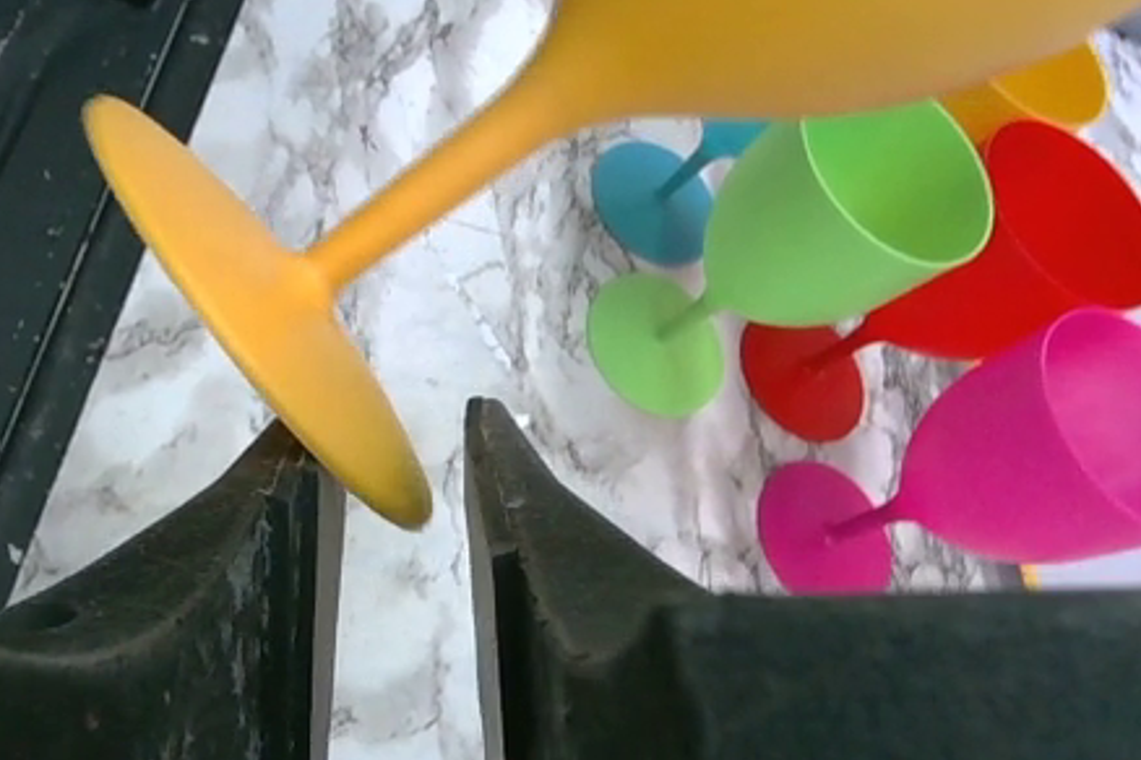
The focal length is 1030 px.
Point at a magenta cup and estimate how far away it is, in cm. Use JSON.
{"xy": [1061, 485], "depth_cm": 33.2}
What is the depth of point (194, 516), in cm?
9.7
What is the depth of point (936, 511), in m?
0.39
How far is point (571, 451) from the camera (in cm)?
45.4
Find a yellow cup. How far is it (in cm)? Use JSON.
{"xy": [1061, 89], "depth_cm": 44.4}
